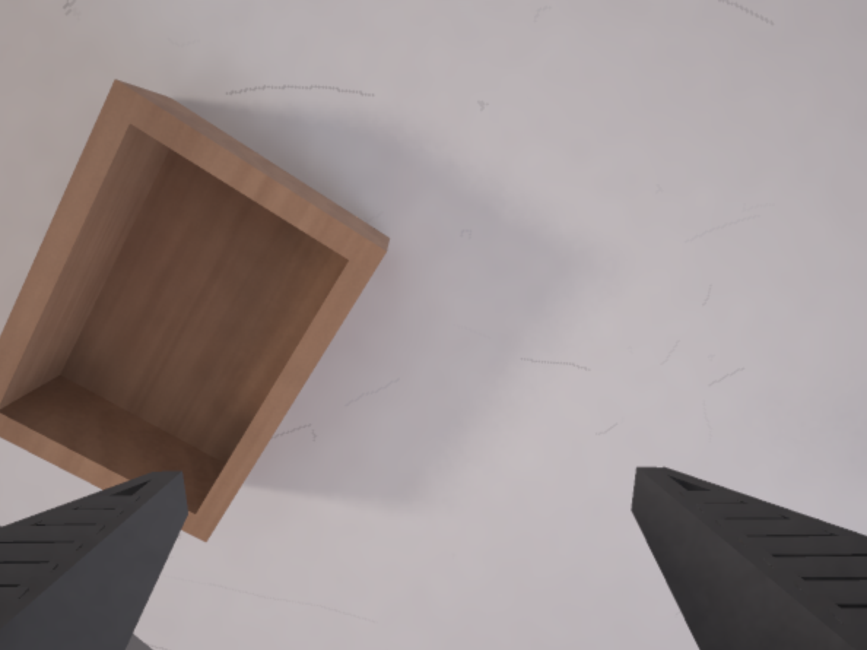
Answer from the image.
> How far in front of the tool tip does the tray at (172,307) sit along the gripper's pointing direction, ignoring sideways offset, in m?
about 0.087 metres
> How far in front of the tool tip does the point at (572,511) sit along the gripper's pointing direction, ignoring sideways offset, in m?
about 0.089 metres
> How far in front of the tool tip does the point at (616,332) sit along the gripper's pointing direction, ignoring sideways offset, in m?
about 0.090 metres
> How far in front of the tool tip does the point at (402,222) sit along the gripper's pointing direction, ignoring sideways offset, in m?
about 0.090 metres
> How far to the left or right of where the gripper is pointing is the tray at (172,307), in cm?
left: 7.4 centimetres
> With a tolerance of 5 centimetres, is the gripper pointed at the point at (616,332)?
no
